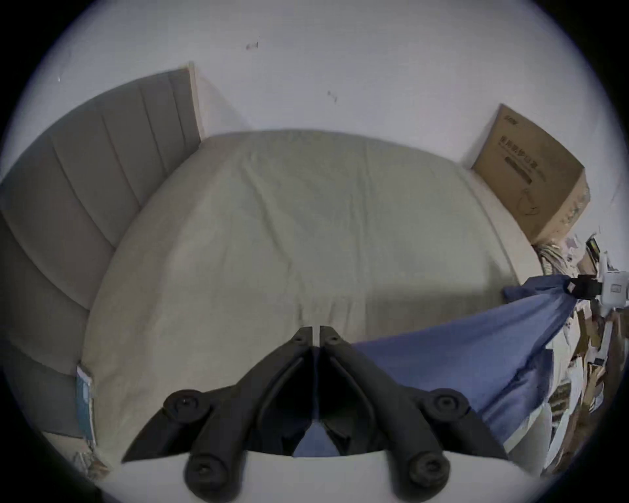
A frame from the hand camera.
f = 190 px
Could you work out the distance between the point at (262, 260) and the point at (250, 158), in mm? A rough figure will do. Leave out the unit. 388
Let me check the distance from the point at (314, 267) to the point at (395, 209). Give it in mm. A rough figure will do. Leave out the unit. 254
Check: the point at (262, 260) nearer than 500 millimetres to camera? Yes.
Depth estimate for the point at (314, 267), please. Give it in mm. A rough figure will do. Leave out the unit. 299
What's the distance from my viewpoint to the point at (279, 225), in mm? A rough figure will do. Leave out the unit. 346
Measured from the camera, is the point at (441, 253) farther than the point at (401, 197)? No.
